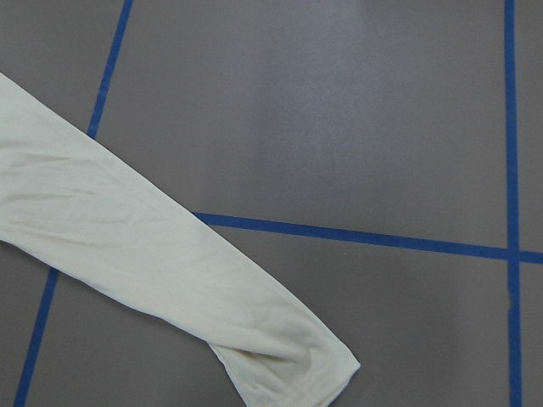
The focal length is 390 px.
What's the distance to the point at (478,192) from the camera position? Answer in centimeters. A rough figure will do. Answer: roughly 35 centimeters
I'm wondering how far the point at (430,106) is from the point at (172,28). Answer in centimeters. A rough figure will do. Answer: roughly 27 centimeters
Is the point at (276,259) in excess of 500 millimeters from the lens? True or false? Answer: false
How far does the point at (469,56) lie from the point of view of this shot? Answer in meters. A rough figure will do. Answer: roughly 0.38 meters
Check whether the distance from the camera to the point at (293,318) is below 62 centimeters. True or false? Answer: true
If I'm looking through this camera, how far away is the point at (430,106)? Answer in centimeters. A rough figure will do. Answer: roughly 37 centimeters
